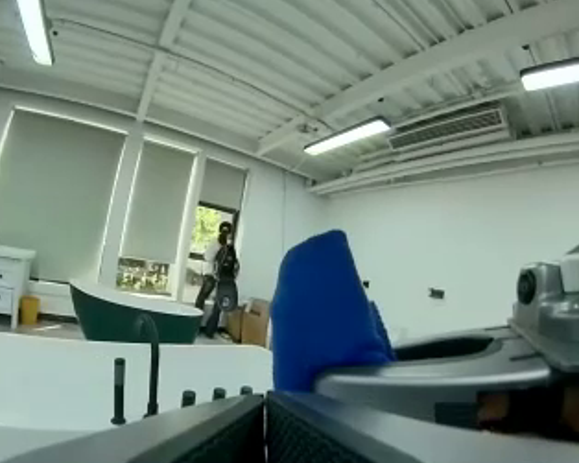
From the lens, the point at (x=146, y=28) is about 1.92 m away.
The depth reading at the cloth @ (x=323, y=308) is 0.13 m.
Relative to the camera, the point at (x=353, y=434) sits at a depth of 0.06 m.
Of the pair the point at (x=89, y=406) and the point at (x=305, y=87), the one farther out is the point at (x=305, y=87).
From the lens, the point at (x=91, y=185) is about 2.98 m away.
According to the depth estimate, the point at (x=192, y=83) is 2.75 m from the camera.
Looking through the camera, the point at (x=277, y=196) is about 4.45 m away.
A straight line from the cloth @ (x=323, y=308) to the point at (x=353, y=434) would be 0.07 m long.
